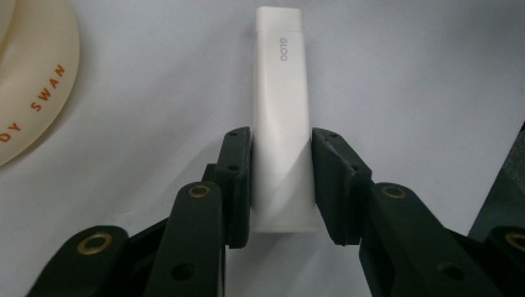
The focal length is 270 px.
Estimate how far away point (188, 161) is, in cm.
10.7
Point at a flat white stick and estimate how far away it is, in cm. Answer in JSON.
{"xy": [281, 118], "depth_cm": 9.2}
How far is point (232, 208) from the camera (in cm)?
7.3
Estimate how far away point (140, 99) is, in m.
0.11
